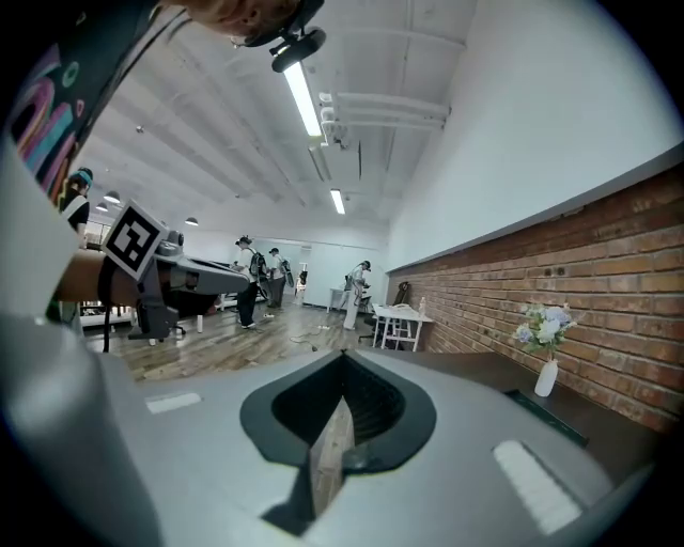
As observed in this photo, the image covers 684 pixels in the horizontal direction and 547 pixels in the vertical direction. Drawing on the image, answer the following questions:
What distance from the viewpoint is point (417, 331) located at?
1.516m

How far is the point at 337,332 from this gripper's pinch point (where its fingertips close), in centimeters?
305.9

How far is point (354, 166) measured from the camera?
239.9 cm

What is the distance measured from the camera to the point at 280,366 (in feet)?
0.252

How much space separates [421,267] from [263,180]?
4.308 metres

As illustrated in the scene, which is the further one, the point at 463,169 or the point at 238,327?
the point at 238,327

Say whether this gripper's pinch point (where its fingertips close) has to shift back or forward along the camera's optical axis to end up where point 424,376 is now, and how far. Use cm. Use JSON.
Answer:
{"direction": "back", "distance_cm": 4.0}

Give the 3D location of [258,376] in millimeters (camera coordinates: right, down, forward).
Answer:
(-43, 52, 65)

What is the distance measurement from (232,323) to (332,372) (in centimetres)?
316.1

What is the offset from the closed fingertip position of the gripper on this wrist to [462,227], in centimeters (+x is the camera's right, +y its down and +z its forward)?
(85.6, -36.5, 88.8)

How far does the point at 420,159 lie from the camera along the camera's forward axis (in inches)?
79.46

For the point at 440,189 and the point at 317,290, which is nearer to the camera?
the point at 440,189

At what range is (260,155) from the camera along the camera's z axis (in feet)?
9.092

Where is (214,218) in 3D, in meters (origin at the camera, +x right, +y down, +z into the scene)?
(-4.416, -1.747, 4.419)

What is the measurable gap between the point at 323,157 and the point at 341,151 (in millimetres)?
292

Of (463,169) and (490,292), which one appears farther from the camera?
(463,169)

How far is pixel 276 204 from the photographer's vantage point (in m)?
4.603

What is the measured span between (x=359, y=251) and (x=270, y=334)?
3.202m

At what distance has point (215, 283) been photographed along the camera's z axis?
16.3 centimetres

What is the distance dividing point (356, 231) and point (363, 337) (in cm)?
305.4

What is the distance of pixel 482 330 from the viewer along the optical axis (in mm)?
800

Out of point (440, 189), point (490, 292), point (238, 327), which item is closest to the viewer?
point (490, 292)

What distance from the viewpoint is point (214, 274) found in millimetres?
160

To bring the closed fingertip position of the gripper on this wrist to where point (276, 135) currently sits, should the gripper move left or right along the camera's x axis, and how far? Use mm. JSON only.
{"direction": "left", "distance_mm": 1214}

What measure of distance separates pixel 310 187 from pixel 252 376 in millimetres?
4559

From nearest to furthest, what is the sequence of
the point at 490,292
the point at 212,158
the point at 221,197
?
the point at 490,292, the point at 212,158, the point at 221,197

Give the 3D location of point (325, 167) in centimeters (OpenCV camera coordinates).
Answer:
(-32.0, -168.4, 235.8)
